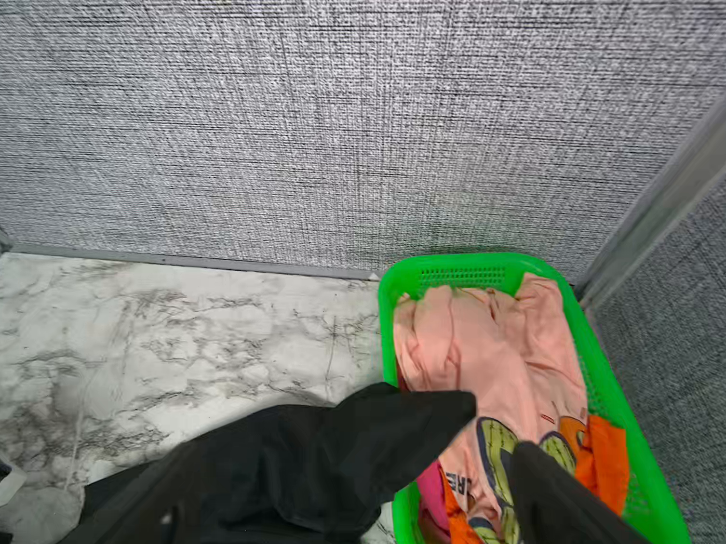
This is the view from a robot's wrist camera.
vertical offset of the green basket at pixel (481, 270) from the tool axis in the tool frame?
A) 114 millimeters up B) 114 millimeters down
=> B)
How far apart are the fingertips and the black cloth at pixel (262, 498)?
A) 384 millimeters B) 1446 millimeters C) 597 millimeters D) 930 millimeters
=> A)
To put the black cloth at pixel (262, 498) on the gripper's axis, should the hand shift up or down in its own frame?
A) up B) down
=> B)
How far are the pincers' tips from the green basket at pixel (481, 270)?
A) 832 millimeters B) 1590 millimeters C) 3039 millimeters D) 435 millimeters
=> D)
